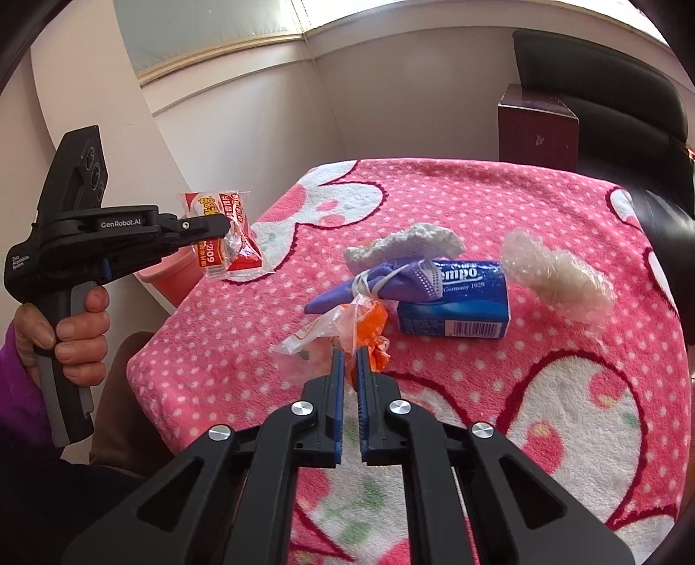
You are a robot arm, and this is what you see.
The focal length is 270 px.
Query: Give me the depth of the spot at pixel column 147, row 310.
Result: roughly 67.1 centimeters
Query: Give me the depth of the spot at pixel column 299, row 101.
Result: roughly 111.0 centimeters
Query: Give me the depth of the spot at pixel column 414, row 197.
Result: roughly 30.9 centimeters
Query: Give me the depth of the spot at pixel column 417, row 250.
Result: roughly 16.6 centimeters
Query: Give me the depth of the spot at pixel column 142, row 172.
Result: roughly 48.8 centimeters
